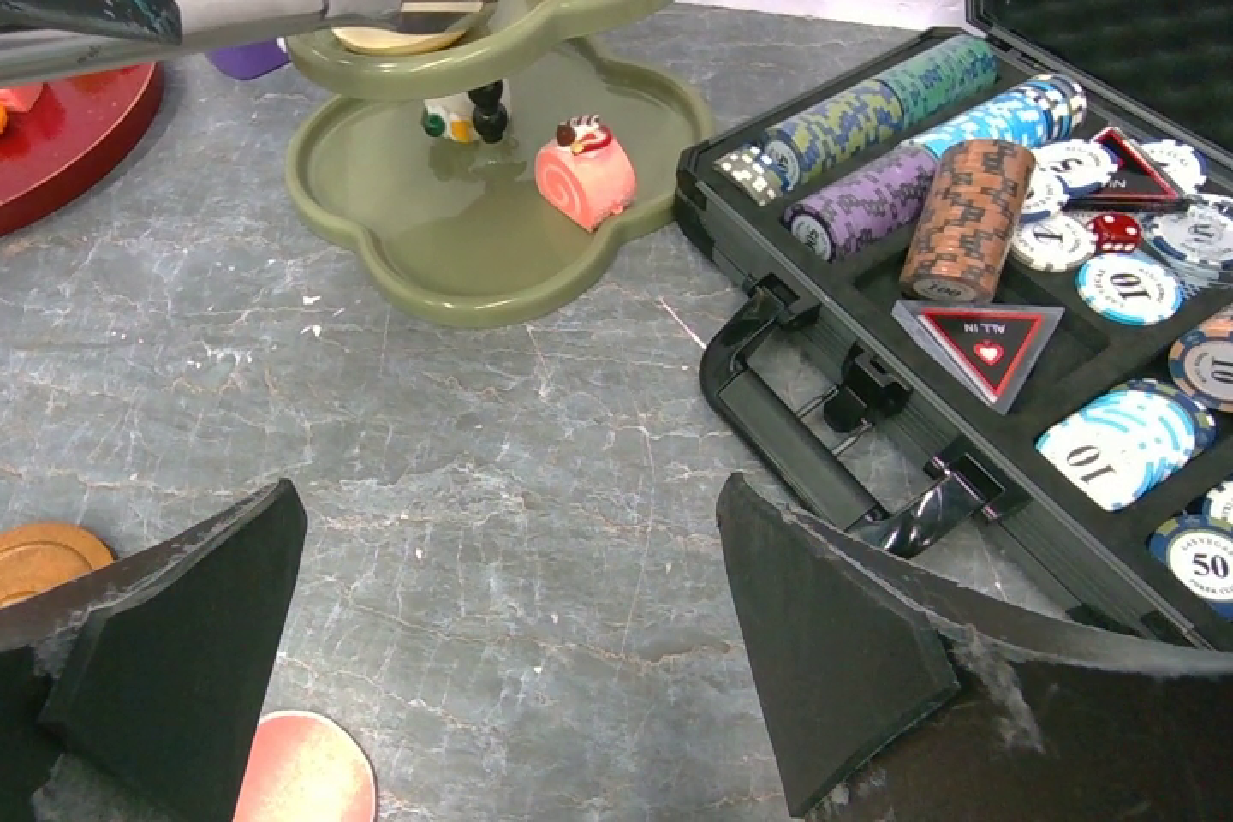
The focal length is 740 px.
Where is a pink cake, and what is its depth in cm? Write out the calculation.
Pixel: (583, 163)
Edge pixels: (556, 133), (610, 214)
Size in the image = sqrt((610 - 556)^2 + (214 - 133)^2) = 97 px
Real size: about 5.5 cm
Distance from the camera = focal length * real size / size in the image = 740 * 5.5 / 97 = 42.0 cm
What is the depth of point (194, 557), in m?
0.101
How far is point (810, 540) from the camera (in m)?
0.107
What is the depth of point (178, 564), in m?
0.099
